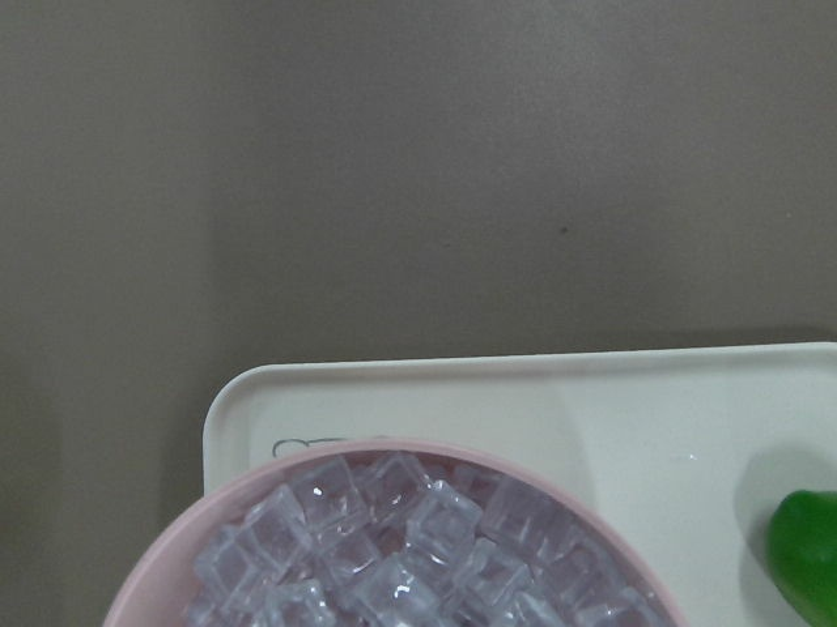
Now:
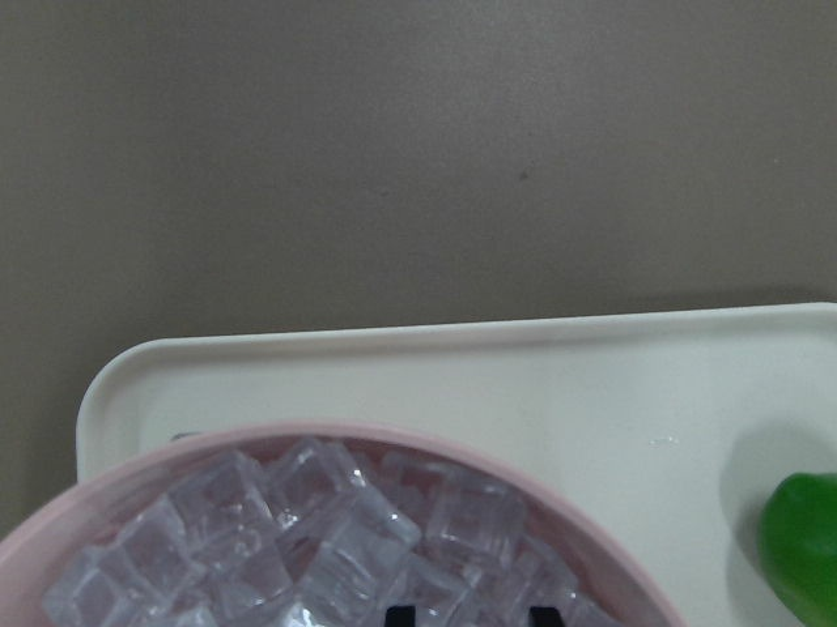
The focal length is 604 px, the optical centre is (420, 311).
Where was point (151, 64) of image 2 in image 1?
[259, 141]
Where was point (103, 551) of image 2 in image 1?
[237, 529]
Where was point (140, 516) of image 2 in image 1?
[261, 504]
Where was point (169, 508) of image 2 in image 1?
[288, 498]
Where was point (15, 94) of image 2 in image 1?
[153, 167]
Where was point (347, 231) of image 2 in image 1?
[415, 277]
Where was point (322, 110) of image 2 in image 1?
[396, 177]
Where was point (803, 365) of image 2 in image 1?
[812, 395]
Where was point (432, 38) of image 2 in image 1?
[487, 115]
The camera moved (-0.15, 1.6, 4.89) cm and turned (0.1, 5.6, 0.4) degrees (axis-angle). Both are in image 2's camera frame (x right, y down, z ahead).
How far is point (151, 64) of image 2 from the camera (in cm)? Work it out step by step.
Match in image 1: (259, 141)
Lens distortion: small
Without the rotation = (259, 141) rotated by (-0.1, -5.6, -0.4) degrees = (193, 138)
Parallax in y = 138 − 64 = 74 px
Pixels from centre = 138 − 311 = -173 px
Depth = (focal length × move down − pixels from centre × move ahead) / parallax = (604 × 1.6 − (-173) × 4.89) / 74 = (966.4 − (-845.97)) / 74 = 1812.37 / 74 = 24.5 cm
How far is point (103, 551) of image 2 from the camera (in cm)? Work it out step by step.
Match in image 1: (237, 529)
Lens distortion: small
Without the rotation = (237, 529) rotated by (-0.1, -5.6, -0.4) degrees = (172, 539)
Parallax in x = 172 − 103 = 69 px
Pixels from centre = 172 − 420 = -248 px
Depth = (focal length × move right − pixels from centre × move ahead) / parallax = (604 × (-0.15) − (-248) × 4.89) / 69 = (-90.6 − (-1212.72)) / 69 = 1122.12 / 69 = 16.3 cm
